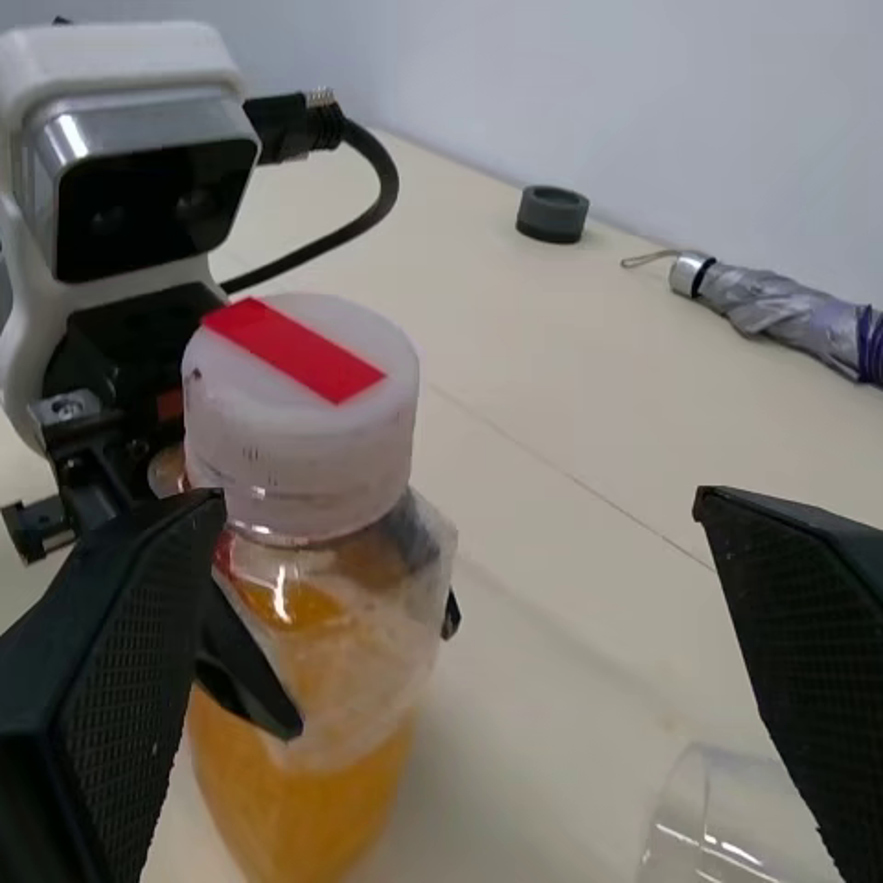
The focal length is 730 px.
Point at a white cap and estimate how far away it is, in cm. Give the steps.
Location: (309, 468)
Edge pixels: (184, 416), (414, 416)
Span in the image = 414 - 184 = 230 px
Actual span ≈ 4.1 cm
Depth = focal length × actual span / span in the image = 730 × 4.1 / 230 = 13.0 cm
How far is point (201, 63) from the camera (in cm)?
14.2
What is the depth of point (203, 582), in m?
0.092
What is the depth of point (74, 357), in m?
0.167
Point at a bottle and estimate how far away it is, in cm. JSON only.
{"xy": [333, 556], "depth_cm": 13.6}
